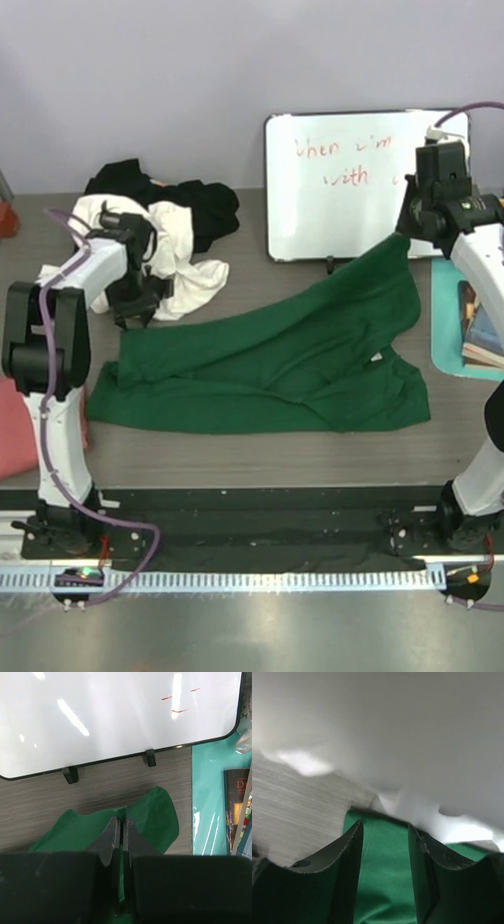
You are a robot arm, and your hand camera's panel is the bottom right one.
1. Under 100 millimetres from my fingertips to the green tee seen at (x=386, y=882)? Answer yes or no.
Yes
